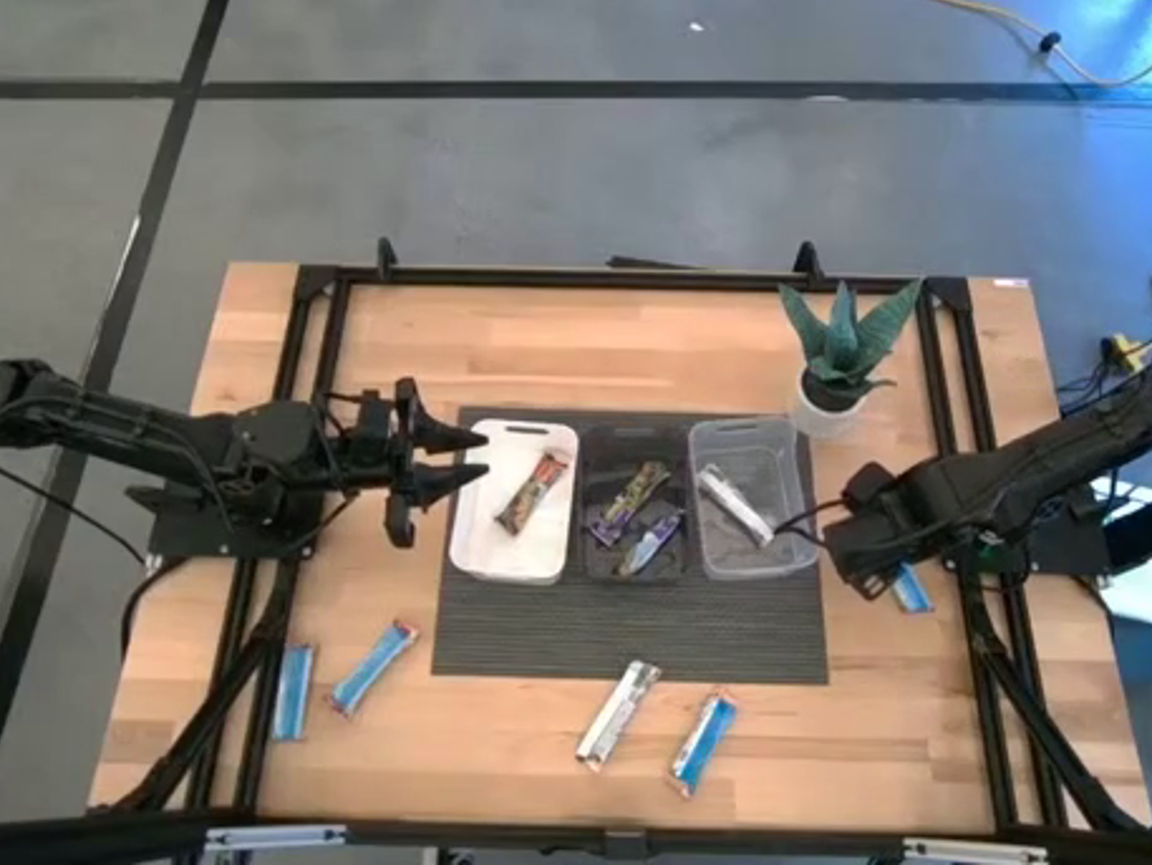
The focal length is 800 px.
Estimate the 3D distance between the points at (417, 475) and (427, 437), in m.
0.067
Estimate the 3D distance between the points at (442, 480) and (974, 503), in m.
0.505
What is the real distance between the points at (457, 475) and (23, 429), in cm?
42.1
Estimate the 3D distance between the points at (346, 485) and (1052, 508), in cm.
76.2
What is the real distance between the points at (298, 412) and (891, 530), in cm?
57.7
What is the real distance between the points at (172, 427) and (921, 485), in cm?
72.6
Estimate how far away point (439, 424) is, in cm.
84.1
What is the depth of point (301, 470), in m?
0.763
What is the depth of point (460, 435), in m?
0.839
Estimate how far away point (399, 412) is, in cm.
85.6
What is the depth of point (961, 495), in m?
0.729
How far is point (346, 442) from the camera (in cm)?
80.9
